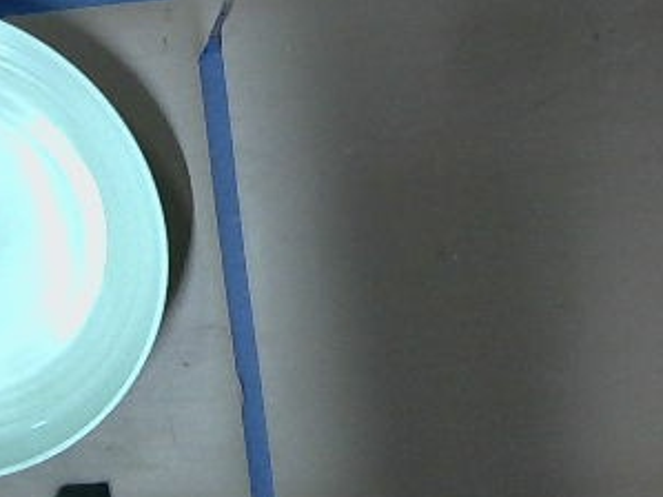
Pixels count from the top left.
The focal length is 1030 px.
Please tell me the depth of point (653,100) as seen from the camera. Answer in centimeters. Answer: 41.3cm
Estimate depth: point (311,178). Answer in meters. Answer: 0.421m
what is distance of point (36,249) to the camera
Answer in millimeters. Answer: 427mm
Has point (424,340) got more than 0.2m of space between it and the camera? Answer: yes
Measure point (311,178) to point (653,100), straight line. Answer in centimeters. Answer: 14.1cm
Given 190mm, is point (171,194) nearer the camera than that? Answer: no
